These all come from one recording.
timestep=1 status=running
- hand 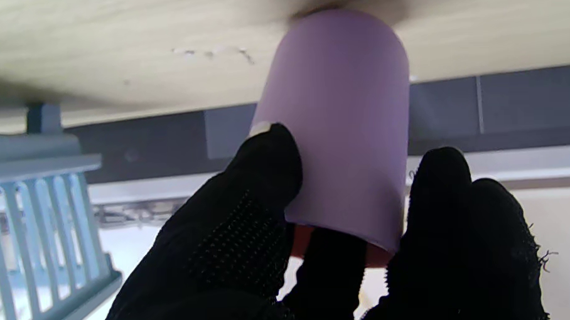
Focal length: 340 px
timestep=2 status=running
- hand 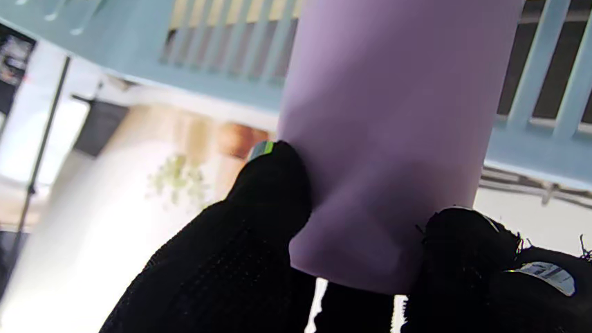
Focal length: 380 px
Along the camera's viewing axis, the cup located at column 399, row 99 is 11 cm out.
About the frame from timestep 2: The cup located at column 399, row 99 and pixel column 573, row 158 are 12 cm apart.
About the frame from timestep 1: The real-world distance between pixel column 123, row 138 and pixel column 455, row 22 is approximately 52 cm.
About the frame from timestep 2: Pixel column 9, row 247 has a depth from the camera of 400 cm.
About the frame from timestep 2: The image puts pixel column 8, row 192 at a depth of 243 cm.
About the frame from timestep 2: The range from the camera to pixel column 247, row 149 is 63 cm.
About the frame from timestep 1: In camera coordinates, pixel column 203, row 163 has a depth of 53 cm.
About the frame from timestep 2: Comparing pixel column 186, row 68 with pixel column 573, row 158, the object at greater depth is pixel column 186, row 68.
